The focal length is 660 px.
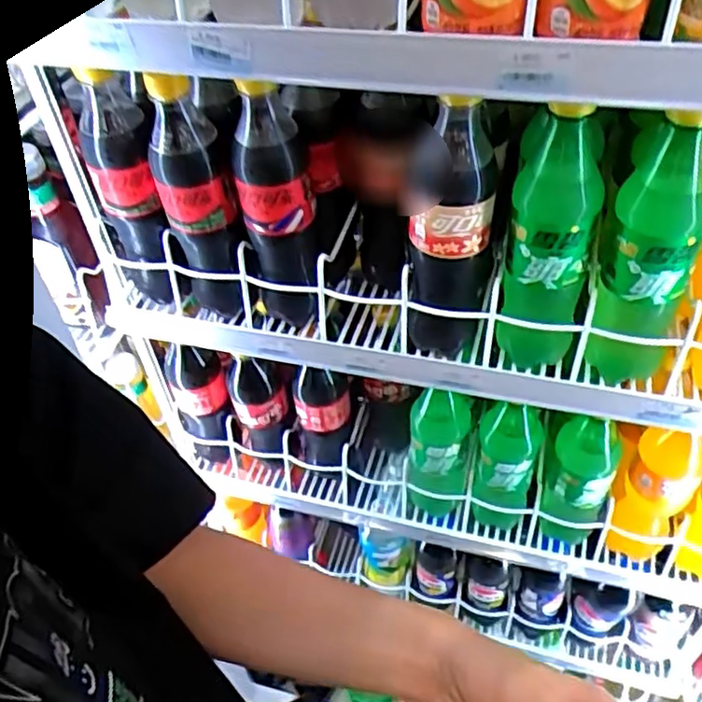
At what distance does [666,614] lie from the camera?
0.807m

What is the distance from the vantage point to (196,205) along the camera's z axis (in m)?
0.526

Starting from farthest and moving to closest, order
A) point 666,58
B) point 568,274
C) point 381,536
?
1. point 381,536
2. point 568,274
3. point 666,58

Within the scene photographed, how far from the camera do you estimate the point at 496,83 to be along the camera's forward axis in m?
0.373

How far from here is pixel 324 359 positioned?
1.952 feet

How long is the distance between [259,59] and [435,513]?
0.559 metres

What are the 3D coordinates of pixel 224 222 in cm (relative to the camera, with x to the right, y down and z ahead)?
(-10.5, -10.6, 54.8)

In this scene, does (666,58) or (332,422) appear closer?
(666,58)

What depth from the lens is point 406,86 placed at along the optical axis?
387mm

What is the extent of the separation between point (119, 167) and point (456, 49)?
0.302 meters

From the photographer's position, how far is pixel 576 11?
366 mm

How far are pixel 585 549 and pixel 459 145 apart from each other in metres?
0.491

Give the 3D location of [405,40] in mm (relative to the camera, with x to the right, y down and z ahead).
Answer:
(30, -170, 364)

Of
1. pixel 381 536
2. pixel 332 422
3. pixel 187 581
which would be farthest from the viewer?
pixel 381 536

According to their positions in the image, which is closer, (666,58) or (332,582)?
(666,58)

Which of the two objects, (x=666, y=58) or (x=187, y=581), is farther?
(x=187, y=581)

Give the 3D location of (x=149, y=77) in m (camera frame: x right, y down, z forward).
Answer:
(-0.140, -0.191, 0.462)

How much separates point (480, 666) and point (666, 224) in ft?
0.969

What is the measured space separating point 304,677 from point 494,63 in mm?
379

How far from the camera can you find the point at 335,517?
0.810 m

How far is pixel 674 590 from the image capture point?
0.712 meters

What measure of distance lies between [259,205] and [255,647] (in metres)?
0.315

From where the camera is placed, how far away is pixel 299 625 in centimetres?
40.7
